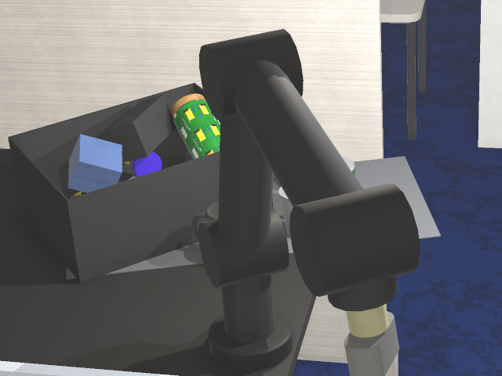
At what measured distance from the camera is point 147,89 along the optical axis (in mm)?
3022

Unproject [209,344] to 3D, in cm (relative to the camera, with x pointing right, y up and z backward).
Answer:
(-6.6, -25.3, -205.8)

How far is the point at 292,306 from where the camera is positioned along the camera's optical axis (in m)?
2.169

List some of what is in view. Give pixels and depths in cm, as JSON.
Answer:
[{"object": "block", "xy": [143, 128], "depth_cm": 238.8}, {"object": "jar", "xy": [197, 125], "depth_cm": 242.3}]

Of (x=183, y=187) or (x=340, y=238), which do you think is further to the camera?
(x=183, y=187)

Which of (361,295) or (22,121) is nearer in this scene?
(361,295)

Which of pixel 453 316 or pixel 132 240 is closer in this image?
pixel 132 240

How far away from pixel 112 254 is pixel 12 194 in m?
0.393

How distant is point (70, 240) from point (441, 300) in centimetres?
153.5

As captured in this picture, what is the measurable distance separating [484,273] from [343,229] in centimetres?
231.5

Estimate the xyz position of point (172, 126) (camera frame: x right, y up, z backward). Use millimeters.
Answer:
(-152, 120, -2485)

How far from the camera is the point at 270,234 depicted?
1.947 meters

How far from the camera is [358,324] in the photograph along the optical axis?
1.450m

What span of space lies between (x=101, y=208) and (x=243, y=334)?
0.382m

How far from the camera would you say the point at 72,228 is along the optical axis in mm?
2221

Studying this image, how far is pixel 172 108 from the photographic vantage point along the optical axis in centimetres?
247.2

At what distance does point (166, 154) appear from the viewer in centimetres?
261.7

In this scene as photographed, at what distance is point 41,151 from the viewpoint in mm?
2470
